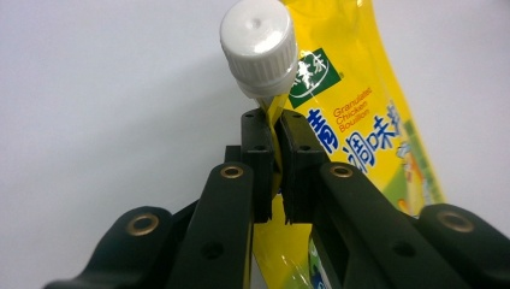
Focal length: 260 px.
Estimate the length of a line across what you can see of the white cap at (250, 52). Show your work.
Physical span ≈ 2.5 cm
Edges: (224, 52), (297, 52)
Span in pixels = 297 − 224 = 73 px
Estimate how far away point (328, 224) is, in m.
0.078
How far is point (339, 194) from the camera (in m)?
0.068
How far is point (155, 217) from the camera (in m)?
0.062
